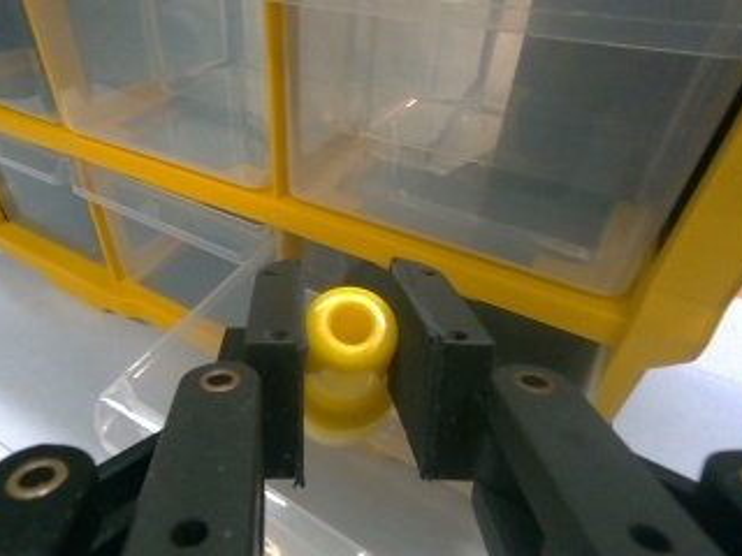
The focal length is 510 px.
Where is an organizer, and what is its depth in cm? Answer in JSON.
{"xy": [534, 144], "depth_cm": 13.5}
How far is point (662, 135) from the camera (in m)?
0.118
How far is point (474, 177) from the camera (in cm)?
14.9
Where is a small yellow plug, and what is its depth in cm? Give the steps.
Location: (351, 323)
Endpoints: (347, 444), (353, 289)
Size in pixels = √((353 − 347)² + (444 − 289)²) = 155 px
True size ≈ 2.9 cm
Depth = focal length × true size / size in pixels = 510 × 2.9 / 155 = 9.5 cm
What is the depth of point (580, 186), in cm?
13.3
